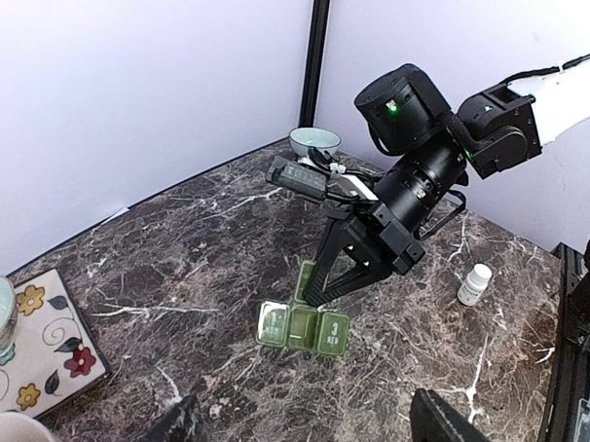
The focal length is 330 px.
The gap between the jaw tips and the flowered coaster located at (53,362) is about 36.1 cm.
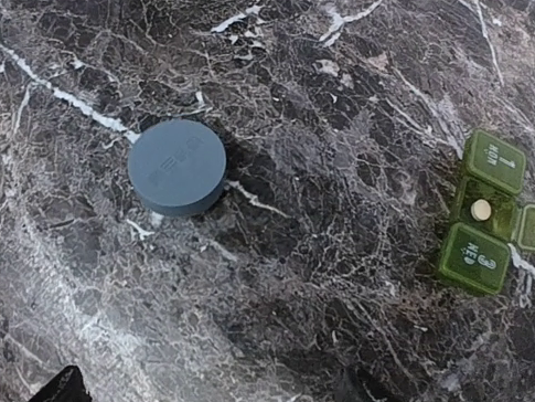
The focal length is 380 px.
The gap between the jaw tips and the grey lid located at (179,157) is about 12.4 cm.
